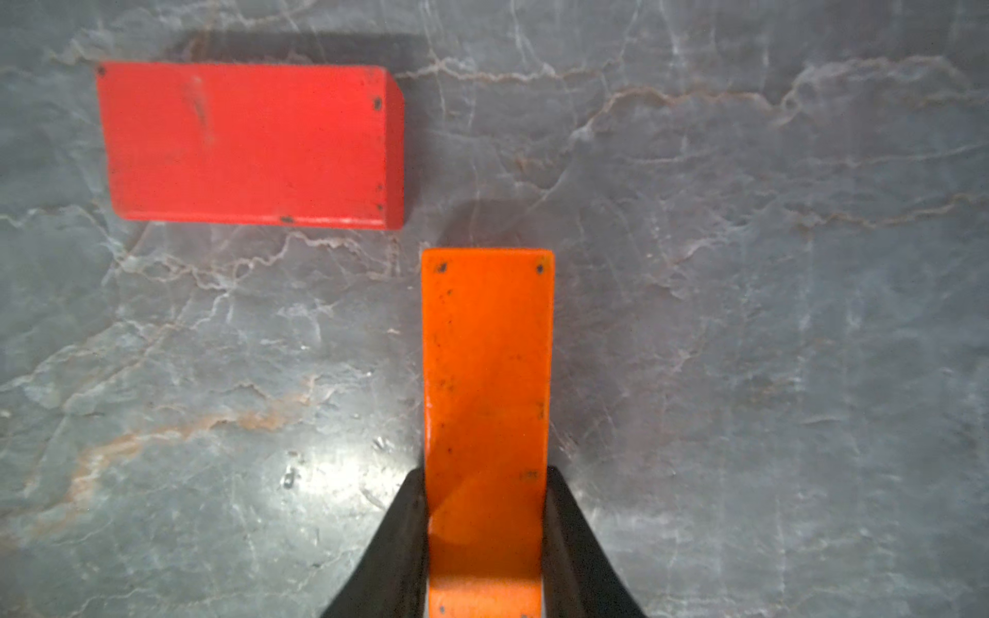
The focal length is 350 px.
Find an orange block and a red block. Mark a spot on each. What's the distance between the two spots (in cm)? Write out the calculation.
Orange block: pixel (486, 288), depth ≈ 7.7 cm
Red block: pixel (255, 144), depth ≈ 7.7 cm
Offset in the image plane ≈ 5.9 cm
Depth offset = 7.7 - 7.7 = 0.0 cm
Total distance = √(offset in the image plane² + depth offset²) = √(5.9² + 0.0²) = 5.9 cm
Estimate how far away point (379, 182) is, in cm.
7.5
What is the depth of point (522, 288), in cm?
7.6
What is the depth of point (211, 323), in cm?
9.8
